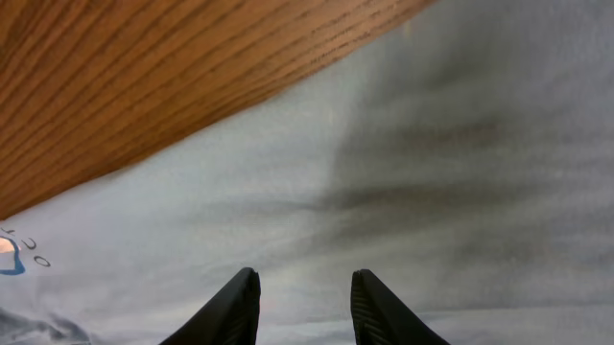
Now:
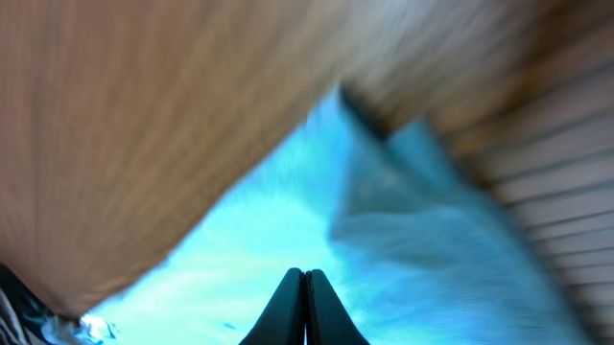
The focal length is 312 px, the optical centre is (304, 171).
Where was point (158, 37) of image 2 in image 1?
out of view
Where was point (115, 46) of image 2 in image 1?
out of view
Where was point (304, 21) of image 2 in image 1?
out of view
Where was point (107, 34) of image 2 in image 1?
out of view
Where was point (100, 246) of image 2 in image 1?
[91, 131]
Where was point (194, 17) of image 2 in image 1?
out of view
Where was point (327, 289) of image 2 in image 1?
on the gripper
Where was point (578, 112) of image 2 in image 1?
out of view
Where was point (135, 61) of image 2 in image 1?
out of view
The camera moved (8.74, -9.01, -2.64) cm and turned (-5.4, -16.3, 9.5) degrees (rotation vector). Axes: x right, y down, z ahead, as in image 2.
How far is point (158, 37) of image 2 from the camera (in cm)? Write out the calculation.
In image 1: out of view, so can't triangulate
Depth ≈ 11.0 cm
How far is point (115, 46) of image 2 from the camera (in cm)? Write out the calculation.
In image 1: out of view, so can't triangulate
Depth ≈ 12.3 cm
